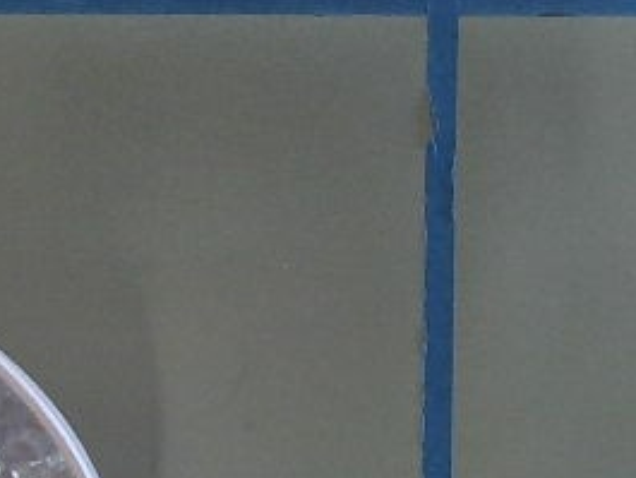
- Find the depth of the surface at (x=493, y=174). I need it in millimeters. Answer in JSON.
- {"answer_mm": 366}
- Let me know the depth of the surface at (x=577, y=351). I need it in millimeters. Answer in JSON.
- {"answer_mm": 366}
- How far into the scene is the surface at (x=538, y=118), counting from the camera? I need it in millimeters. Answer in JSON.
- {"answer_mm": 366}
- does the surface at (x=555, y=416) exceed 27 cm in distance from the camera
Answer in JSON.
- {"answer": true}
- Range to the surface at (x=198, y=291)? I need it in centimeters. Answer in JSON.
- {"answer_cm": 36.4}
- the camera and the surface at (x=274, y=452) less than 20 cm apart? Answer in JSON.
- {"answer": false}
